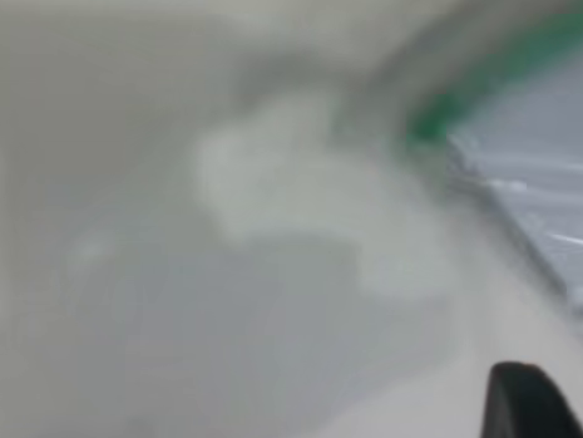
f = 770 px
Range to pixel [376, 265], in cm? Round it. about 23 centimeters
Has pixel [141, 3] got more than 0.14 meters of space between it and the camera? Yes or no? yes
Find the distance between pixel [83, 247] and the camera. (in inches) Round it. about 8 inches
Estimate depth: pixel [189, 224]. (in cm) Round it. about 22 centimeters
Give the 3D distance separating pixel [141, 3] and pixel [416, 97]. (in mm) about 83 millimeters
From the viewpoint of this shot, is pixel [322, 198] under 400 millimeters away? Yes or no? yes
